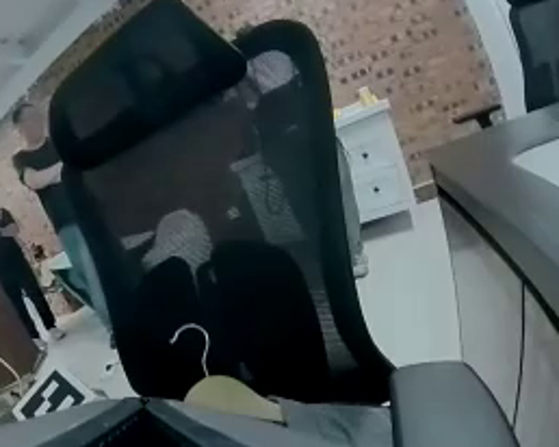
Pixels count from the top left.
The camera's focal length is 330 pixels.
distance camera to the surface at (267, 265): 1.5 feet
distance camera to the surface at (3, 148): 9.6 feet
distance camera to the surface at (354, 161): 6.8 feet
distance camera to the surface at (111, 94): 1.4 feet
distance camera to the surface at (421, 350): 4.3 feet
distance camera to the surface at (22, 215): 10.6 feet
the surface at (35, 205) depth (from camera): 10.2 feet
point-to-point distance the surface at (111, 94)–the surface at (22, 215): 13.2 feet
